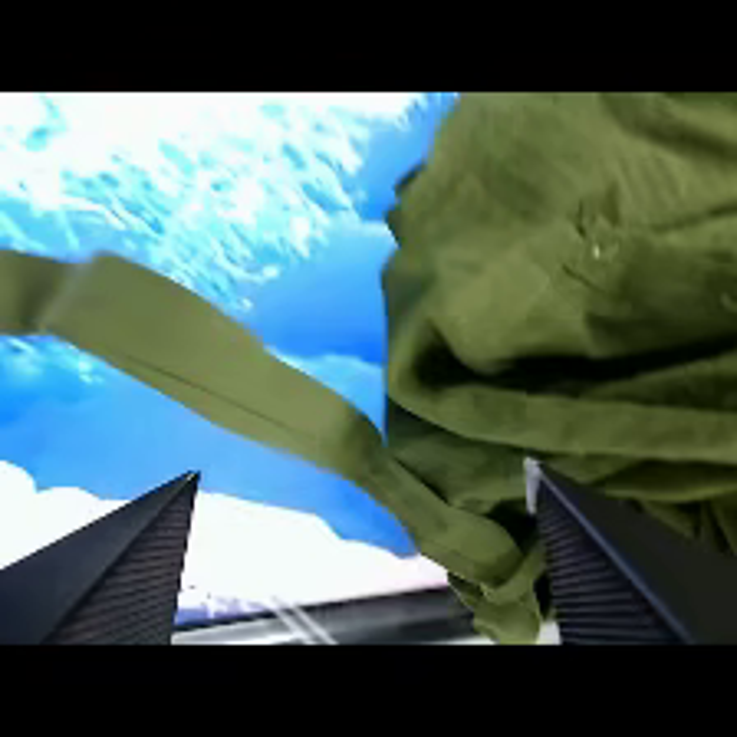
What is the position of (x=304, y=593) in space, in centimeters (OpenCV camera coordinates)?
(-1.8, 9.8, 36.4)

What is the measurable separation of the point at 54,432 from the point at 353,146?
0.559ft

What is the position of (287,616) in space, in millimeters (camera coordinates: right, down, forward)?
(-25, 108, 361)

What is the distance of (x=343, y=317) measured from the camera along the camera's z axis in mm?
347

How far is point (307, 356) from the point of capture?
0.34 meters

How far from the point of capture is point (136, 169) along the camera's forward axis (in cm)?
30.6

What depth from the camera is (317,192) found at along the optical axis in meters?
0.34

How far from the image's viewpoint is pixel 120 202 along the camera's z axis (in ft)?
1.00

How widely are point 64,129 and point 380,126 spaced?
0.422ft

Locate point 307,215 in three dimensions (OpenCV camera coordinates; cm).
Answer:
(-1.5, -7.1, 33.6)

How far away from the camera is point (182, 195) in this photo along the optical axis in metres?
0.32

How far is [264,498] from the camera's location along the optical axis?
0.35 metres

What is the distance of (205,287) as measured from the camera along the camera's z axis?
0.32 m

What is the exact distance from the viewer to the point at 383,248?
34.6 centimetres

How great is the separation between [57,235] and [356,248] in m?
0.12

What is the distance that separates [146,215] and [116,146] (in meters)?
0.03

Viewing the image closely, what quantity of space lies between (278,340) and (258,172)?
0.231 feet

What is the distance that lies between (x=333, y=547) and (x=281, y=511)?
3.4 cm
